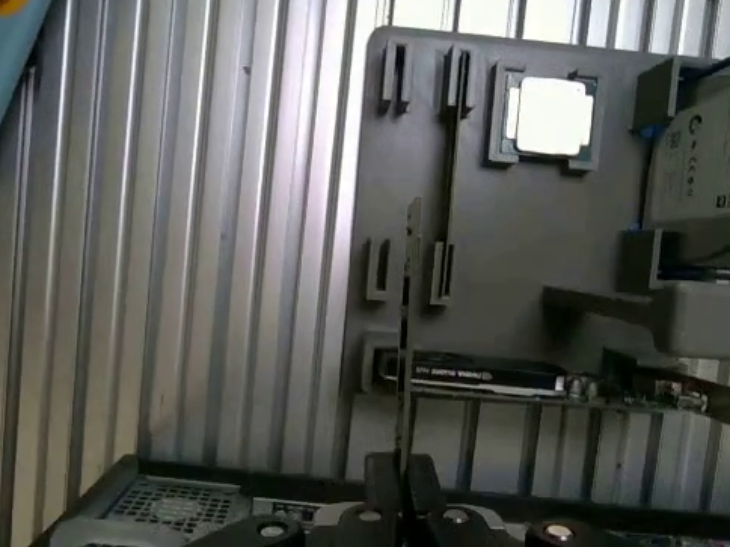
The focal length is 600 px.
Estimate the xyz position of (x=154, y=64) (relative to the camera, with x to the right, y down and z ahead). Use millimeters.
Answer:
(-123, -123, 348)

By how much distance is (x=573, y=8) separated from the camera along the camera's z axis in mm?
367

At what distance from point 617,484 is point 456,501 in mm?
110

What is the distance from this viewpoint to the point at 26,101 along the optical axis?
342mm

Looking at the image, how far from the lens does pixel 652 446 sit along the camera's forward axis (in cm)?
37.7

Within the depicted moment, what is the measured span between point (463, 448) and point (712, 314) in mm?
187

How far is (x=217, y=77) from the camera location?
35.1cm

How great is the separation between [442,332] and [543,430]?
3.66 inches

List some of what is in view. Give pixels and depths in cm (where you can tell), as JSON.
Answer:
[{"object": "green expansion card", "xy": [546, 377], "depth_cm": 28.6}, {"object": "grey tray", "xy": [471, 253], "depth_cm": 35.6}, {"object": "processor chip", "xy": [549, 118], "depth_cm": 34.4}, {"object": "ram", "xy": [406, 323]}]

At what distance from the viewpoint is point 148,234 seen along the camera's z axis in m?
0.347

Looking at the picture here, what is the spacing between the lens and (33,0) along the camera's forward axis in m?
0.300

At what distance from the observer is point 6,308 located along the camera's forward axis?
34.1 cm

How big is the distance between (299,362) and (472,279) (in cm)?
11.5

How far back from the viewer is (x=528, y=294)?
35.9cm

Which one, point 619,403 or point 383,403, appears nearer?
point 619,403

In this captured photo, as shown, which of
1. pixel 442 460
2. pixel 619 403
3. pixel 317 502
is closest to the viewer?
pixel 619 403

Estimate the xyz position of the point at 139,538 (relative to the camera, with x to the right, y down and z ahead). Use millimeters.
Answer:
(-86, 101, 218)

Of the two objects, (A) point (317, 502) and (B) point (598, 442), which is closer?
(A) point (317, 502)
